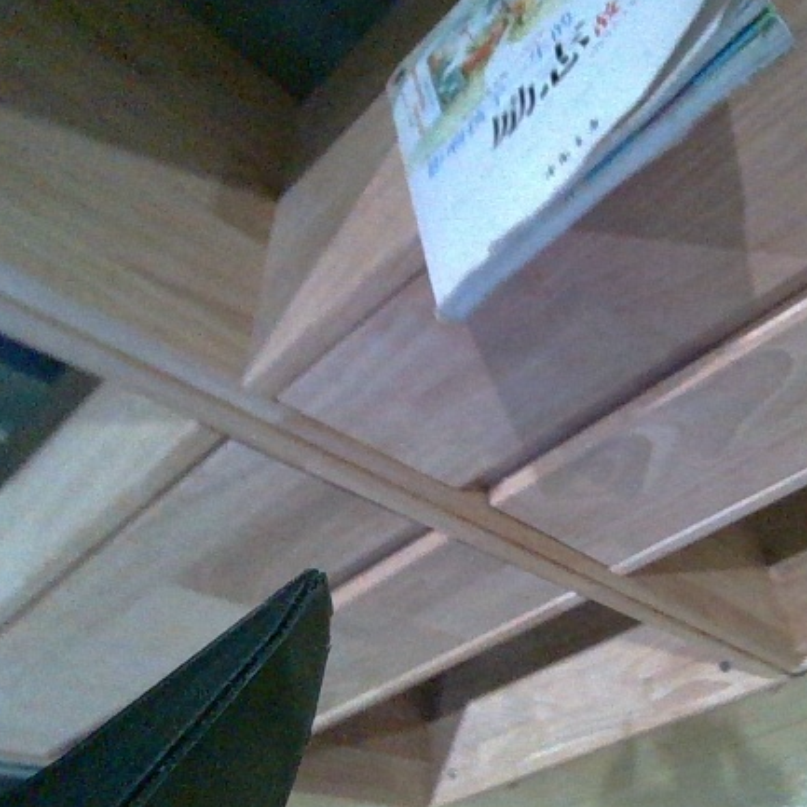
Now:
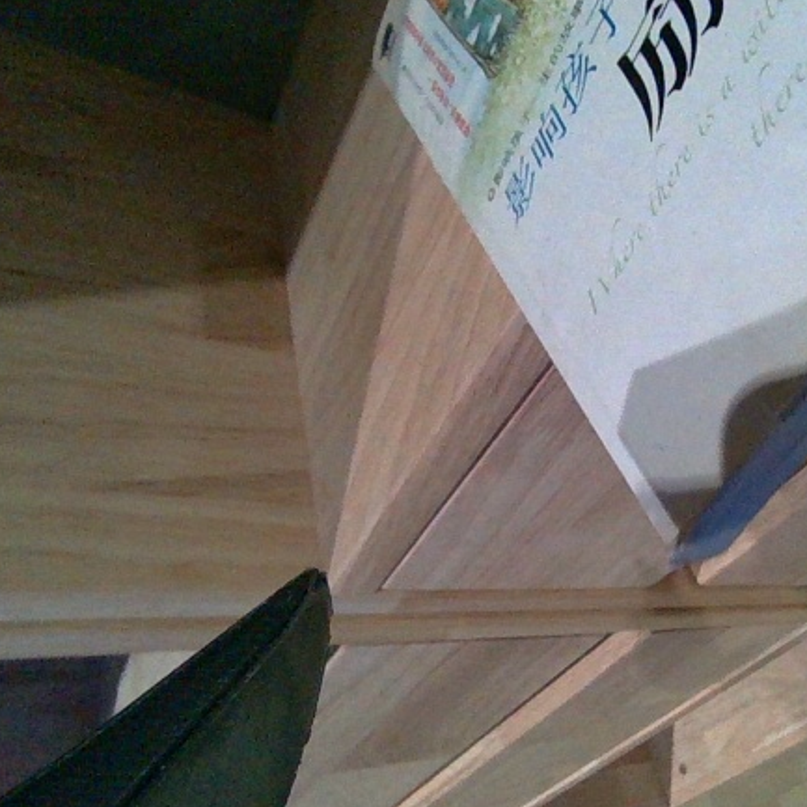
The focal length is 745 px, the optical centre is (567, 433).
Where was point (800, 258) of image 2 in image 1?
[520, 205]
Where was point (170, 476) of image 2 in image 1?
[168, 278]
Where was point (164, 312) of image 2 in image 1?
[190, 187]
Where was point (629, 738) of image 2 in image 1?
[409, 668]
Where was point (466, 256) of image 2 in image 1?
[401, 202]
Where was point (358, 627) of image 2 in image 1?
[249, 426]
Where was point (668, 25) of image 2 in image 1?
[515, 109]
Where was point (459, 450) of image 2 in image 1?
[360, 305]
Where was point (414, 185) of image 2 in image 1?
[385, 160]
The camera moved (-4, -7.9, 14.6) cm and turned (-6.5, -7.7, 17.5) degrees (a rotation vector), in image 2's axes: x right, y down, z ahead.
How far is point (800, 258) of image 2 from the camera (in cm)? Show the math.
In image 1: (520, 205)
Lens distortion: small
Corrected for the turn = (520, 205) rotated by (6.5, 7.7, -17.5) degrees = (537, 122)
Parallax in x = 537 - 800 = -263 px
Pixels from centre = 537 - 567 = -30 px
Depth = (focal length * move right - pixels from centre * move ahead) / parallax = (745 * (-4) - (-30) * 14.6) / (-263) = (-2980 - (-438)) / (-263) = -2542 / (-263) = 9.7 cm
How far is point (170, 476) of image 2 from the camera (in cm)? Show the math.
In image 1: (168, 278)
Lens distortion: small
Corrected for the turn = (168, 278) rotated by (6.5, 7.7, -17.5) degrees = (242, 310)
Parallax in y = 310 - 476 = -166 px
Pixels from centre = 310 - 433 = -123 px
Depth = (focal length * move down - pixels from centre * move ahead) / parallax = (745 * (-7.9) - (-123) * 14.6) / (-166) = (-5885.5 - (-1795.8)) / (-166) = -4089.7 / (-166) = 24.6 cm
